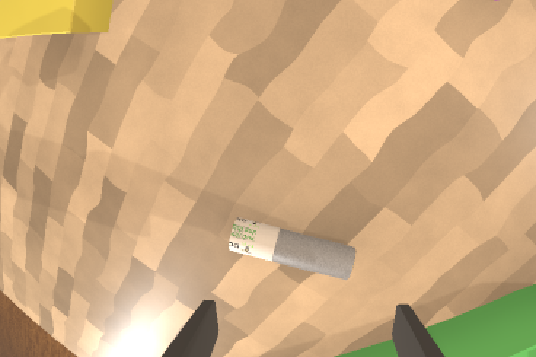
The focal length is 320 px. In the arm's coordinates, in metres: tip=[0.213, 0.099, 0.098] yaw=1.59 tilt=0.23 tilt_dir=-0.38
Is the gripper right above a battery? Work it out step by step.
Battery: at (292, 248)
Spot straight below the gripper: (314, 260)
Gap right in the picture ~ -0.011 m
Gap up in the picture ~ 0.005 m
Picture right, in the arm's axes = (cos(yaw), sin(yaw)) = (cos(1.59), sin(1.59)) = (-0.019, 1.000)
Picture up, in the arm's axes = (-sin(yaw), cos(yaw)) = (-1.000, -0.019)
Move = gap right * picture right + gap up * picture up = -0.011 * (-0.019, 1.000) + 0.005 * (-1.000, -0.019) = (-0.005, -0.011) m
New position = tip + move = (0.213, 0.099) + (-0.005, -0.011) = (0.208, 0.088) m
Length of the move = sqrt((-0.005)**2 + (-0.011)**2) = 0.012 m
Lined up (within 0.02 m)? 0.012 < 0.02, so yes
